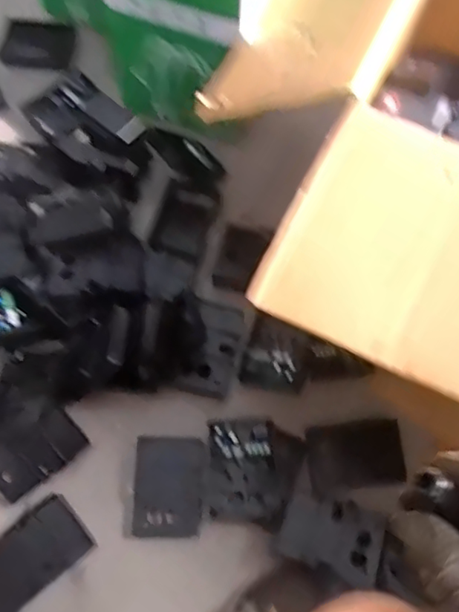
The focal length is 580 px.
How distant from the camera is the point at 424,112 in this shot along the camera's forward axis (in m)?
0.911

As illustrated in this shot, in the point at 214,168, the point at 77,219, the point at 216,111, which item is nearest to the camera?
the point at 216,111

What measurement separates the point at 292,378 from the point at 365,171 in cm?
30.7

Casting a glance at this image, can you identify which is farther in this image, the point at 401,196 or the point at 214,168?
the point at 214,168

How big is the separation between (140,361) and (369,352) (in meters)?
0.355

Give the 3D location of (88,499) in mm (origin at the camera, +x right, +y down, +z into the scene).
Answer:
(-179, 246, 725)

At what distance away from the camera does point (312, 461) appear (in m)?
0.766

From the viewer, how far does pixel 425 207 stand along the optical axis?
538mm

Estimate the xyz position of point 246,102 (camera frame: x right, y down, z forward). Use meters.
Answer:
(0.020, -0.237, 0.693)

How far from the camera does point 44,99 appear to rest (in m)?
0.969

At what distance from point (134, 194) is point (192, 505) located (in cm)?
47.2

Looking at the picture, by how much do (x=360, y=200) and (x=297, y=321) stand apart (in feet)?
0.432

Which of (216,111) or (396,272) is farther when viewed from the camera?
(216,111)

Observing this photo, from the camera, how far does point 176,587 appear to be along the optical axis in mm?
705

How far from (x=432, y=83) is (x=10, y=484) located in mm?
835

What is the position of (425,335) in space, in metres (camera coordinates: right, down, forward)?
(0.169, 0.026, 0.499)

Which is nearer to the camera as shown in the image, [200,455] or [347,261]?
[347,261]

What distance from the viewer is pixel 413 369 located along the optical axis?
487mm

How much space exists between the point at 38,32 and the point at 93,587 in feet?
2.857

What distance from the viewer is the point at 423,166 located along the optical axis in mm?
546

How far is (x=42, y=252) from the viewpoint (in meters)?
0.811

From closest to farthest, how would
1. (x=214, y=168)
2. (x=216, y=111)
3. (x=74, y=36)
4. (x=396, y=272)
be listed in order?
(x=396, y=272) → (x=216, y=111) → (x=214, y=168) → (x=74, y=36)

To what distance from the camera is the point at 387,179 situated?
0.544m
